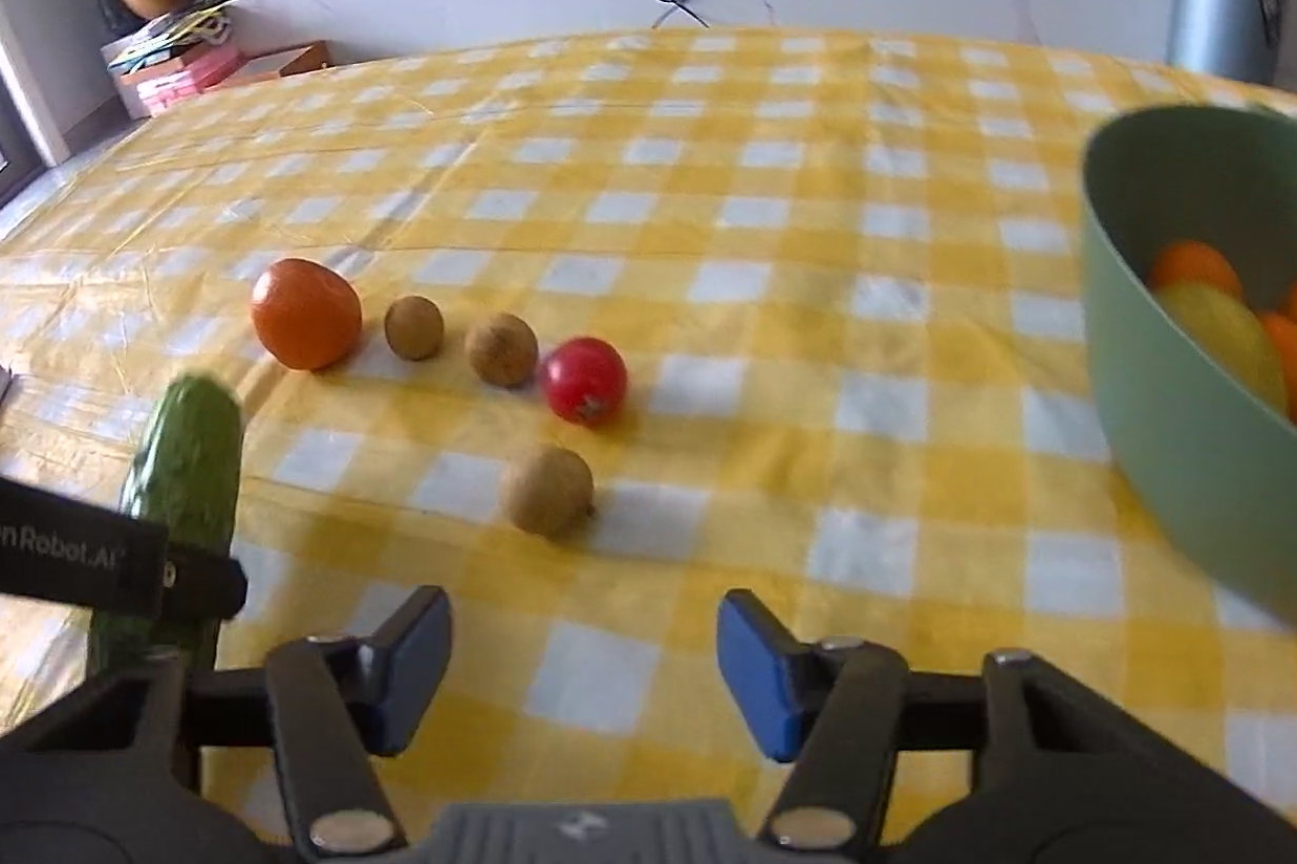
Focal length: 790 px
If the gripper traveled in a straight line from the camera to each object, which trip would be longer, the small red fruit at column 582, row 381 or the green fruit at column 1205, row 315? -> The small red fruit
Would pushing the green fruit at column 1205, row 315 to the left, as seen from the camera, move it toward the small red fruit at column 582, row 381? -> Yes
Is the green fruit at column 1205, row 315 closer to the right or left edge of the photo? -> Right
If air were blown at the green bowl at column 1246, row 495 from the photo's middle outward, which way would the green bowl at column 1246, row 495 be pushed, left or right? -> Right
